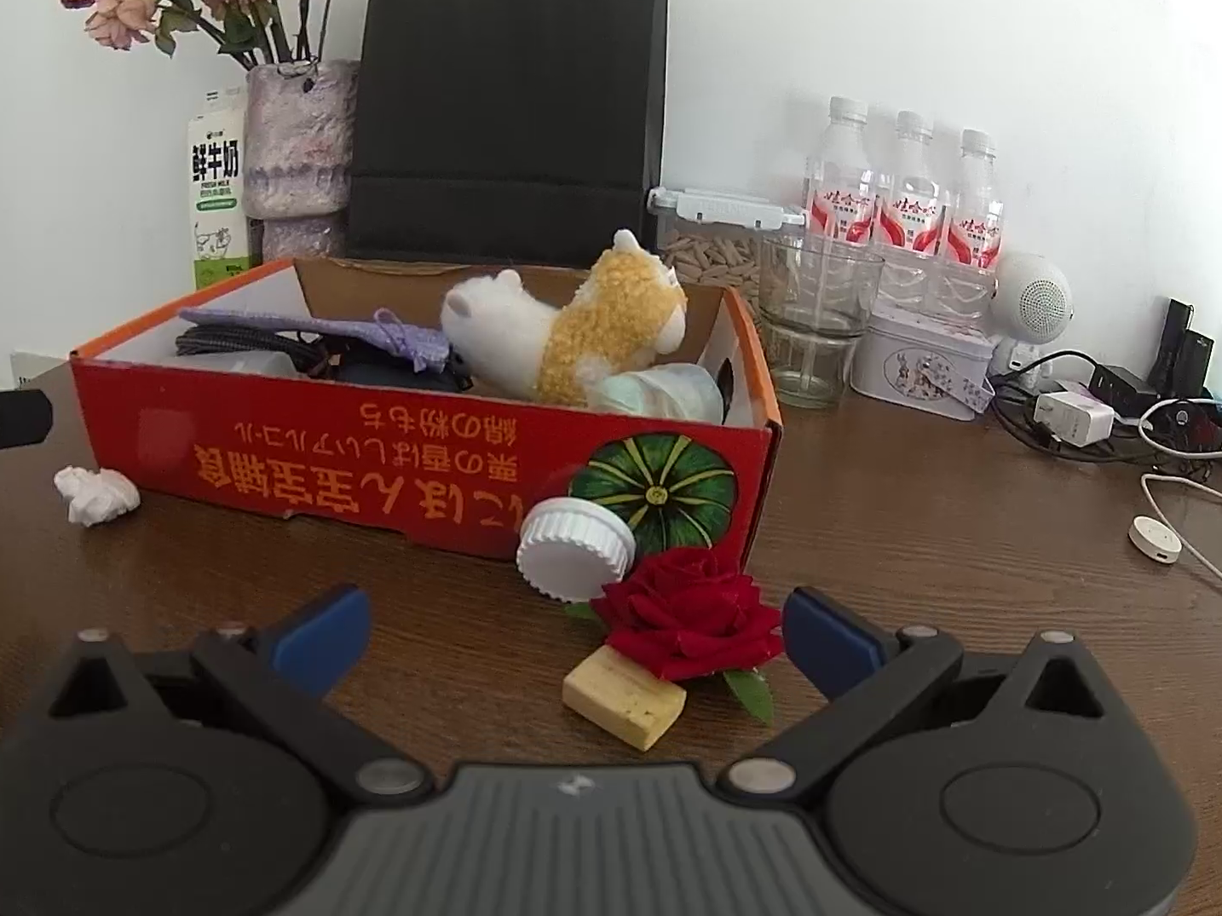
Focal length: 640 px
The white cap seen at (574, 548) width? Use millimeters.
approx. 39 millimeters

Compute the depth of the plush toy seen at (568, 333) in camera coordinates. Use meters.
approx. 0.327 meters

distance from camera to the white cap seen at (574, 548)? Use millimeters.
approx. 209 millimeters

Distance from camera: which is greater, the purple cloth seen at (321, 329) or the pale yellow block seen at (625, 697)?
the purple cloth

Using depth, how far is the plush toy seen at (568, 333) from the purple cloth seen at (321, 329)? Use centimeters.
approx. 12.6 centimeters

